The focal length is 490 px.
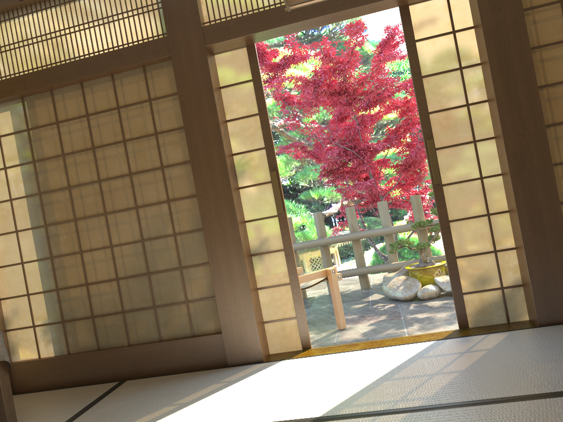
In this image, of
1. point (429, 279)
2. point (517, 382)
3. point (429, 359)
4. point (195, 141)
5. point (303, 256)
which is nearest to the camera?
point (517, 382)

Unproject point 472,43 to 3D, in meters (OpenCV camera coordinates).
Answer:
(1.27, -1.12, 3.26)

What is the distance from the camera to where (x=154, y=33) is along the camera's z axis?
3.54 m

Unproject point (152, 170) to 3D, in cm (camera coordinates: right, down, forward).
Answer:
(-95, -30, 357)

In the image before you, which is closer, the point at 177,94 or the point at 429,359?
the point at 429,359

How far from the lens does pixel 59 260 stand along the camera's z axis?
373 cm

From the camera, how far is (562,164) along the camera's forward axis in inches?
121

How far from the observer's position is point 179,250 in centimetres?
355

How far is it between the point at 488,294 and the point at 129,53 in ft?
9.87

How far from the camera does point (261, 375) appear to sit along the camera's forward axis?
10.1 feet

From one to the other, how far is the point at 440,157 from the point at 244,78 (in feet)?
4.91

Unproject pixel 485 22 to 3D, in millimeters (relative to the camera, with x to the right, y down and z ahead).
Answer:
(1274, -1181, 3050)

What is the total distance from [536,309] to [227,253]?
202cm

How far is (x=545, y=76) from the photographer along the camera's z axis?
308 cm

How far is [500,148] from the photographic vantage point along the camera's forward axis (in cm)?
316

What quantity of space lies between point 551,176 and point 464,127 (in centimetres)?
62

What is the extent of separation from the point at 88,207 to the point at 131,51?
3.90 ft

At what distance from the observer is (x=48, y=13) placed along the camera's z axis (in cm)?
369

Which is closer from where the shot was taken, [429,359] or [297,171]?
[429,359]

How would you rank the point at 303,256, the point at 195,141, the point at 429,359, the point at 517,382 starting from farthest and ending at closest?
1. the point at 303,256
2. the point at 195,141
3. the point at 429,359
4. the point at 517,382

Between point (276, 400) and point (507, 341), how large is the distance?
4.59ft

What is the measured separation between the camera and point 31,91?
364 cm

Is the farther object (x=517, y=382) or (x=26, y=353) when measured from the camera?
(x=26, y=353)
